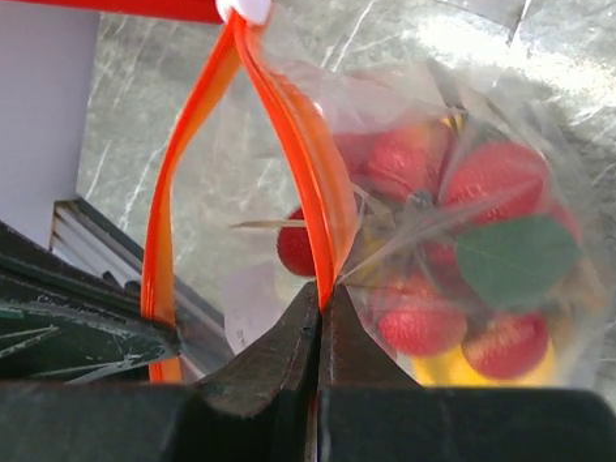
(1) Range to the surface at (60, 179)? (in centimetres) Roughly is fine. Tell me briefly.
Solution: Along the camera's viewing axis, the surface at (60, 179) is 74 cm out.
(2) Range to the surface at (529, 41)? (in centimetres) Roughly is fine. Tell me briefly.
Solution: Along the camera's viewing axis, the surface at (529, 41) is 33 cm out.
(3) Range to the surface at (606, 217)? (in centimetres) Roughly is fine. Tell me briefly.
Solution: Along the camera's viewing axis, the surface at (606, 217) is 31 cm out.
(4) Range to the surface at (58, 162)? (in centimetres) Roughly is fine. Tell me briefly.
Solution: Along the camera's viewing axis, the surface at (58, 162) is 72 cm out.
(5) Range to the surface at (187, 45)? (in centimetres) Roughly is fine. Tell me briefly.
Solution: Along the camera's viewing axis, the surface at (187, 45) is 54 cm out.
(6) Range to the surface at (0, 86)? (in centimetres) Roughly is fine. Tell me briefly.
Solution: Along the camera's viewing axis, the surface at (0, 86) is 63 cm out.
